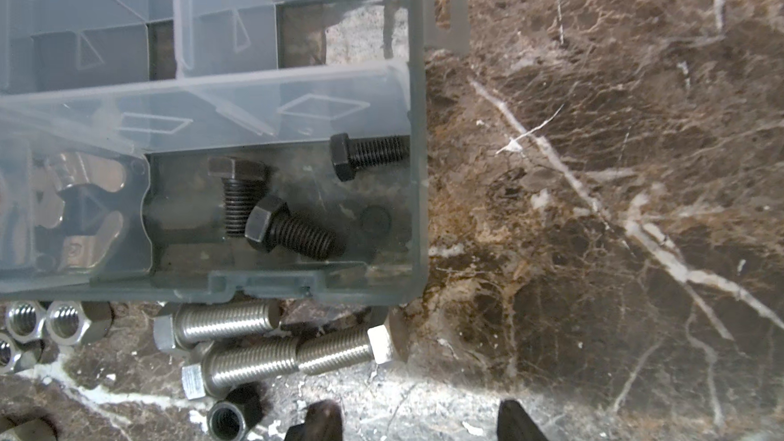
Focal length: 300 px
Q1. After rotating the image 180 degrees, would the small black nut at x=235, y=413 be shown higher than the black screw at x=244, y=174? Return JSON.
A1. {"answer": "yes"}

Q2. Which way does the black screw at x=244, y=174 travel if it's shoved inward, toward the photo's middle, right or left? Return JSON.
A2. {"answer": "right"}

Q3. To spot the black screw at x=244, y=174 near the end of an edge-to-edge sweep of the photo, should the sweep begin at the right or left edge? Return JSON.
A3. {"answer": "right"}

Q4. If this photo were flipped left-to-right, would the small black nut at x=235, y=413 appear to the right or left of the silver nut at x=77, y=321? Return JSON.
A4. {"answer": "left"}

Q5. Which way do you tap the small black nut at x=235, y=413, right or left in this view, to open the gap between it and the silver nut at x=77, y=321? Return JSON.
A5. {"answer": "right"}

